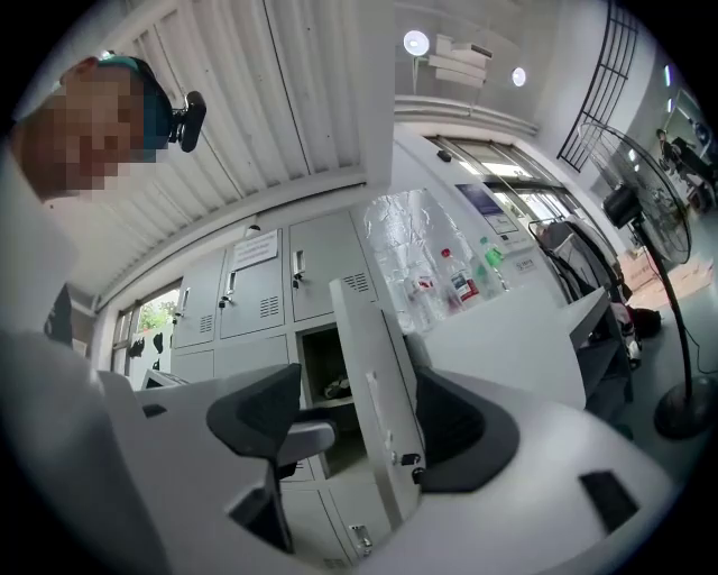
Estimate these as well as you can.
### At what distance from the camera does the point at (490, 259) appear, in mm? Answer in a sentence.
It's 552 millimetres away.

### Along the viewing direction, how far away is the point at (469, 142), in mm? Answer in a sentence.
Its depth is about 2771 millimetres.

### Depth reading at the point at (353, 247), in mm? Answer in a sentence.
It's roughly 586 millimetres from the lens.

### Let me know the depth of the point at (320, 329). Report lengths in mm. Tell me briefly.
About 482 millimetres.

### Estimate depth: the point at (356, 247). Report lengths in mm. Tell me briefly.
Somewhere near 586 millimetres.

